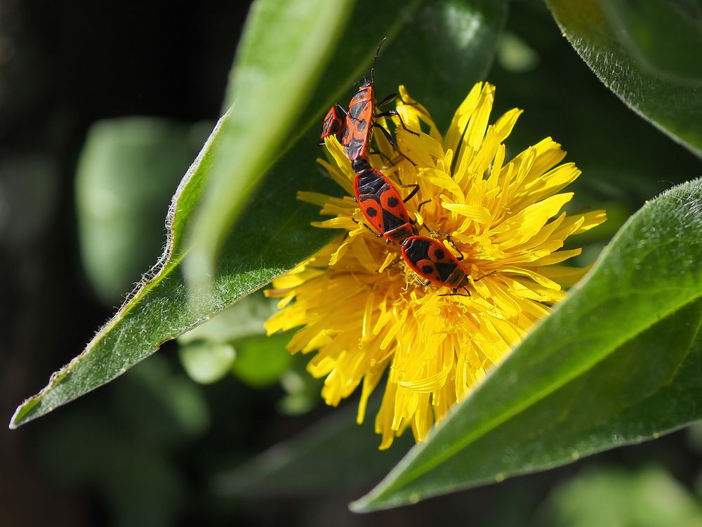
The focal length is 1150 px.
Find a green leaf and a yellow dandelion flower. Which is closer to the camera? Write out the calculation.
Green leaf: pixel (128, 196), depth: about 19.5 cm
Yellow dandelion flower: pixel (411, 313), depth: about 13.9 cm
Compare the depths: 13.9 < 19.5
Closer: yellow dandelion flower
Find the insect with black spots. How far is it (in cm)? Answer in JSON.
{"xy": [435, 263], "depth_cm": 13.2}
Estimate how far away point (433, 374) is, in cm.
13.3
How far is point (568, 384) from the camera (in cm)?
11.8
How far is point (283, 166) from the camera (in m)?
0.132
